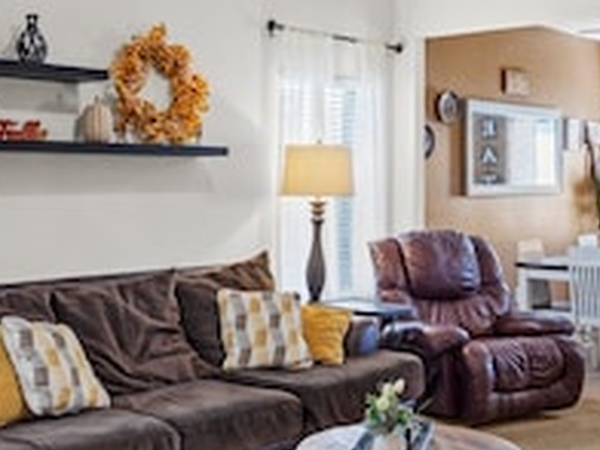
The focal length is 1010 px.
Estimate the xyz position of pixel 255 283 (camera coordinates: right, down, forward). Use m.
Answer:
(-0.23, 0.29, 5.23)

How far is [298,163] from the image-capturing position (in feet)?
18.2

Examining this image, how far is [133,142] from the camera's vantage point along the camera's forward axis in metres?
4.99

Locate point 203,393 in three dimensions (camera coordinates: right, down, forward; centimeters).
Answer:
(-40, 69, 429)

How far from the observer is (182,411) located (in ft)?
13.0

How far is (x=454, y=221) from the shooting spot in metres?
7.30

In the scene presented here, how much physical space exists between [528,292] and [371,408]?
424 centimetres

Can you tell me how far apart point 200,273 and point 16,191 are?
102cm

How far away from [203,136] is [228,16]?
71 centimetres

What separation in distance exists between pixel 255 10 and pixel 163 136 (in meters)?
1.13

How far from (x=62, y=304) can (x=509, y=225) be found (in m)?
4.48

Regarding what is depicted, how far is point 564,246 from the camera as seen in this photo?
8.91 metres

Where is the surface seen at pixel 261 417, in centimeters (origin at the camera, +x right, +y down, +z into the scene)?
(-16, 77, 418)

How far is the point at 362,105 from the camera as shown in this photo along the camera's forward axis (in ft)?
21.7

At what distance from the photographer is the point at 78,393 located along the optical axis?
12.9ft

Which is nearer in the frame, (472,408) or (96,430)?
(96,430)

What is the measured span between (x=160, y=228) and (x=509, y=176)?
139 inches

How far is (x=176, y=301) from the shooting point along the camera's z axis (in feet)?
16.1

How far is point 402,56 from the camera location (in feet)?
22.4
